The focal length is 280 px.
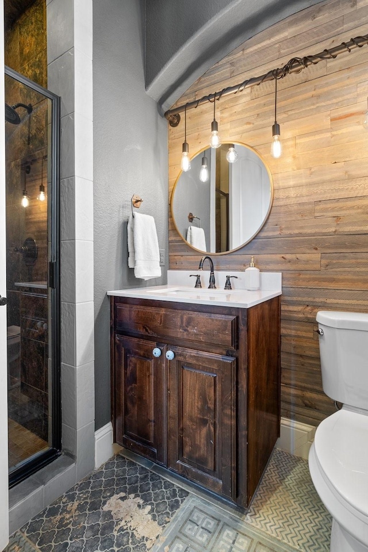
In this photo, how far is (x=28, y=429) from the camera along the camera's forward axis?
1.35 metres

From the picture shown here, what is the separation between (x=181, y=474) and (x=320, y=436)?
69cm

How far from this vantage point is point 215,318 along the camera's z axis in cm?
121

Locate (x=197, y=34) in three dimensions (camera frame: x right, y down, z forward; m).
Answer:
(0.08, -1.36, 1.59)

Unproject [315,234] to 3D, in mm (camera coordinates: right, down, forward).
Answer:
(717, -224, 1547)

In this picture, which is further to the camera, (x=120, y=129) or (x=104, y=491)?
(x=120, y=129)

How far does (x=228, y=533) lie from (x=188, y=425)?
422 millimetres

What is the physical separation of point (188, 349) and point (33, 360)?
2.49 feet

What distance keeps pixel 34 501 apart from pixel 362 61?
2556 mm

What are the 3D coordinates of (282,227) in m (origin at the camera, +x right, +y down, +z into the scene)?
(0.57, -0.28, 1.64)

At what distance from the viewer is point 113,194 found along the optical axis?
163cm

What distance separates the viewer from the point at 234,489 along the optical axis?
3.92 ft

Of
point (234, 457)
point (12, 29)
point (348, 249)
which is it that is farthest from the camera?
point (12, 29)

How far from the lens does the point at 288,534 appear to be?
45.4 inches

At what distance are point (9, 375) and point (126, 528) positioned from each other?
0.81m

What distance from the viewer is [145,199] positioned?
6.13ft

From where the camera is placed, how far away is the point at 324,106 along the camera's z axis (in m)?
1.51

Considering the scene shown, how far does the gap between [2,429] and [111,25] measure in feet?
6.82

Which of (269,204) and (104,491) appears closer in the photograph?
(104,491)

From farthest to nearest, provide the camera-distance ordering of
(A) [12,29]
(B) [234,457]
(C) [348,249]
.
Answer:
1. (A) [12,29]
2. (C) [348,249]
3. (B) [234,457]

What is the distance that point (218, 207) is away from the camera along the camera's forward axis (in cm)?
187

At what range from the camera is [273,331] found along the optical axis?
1.51 meters
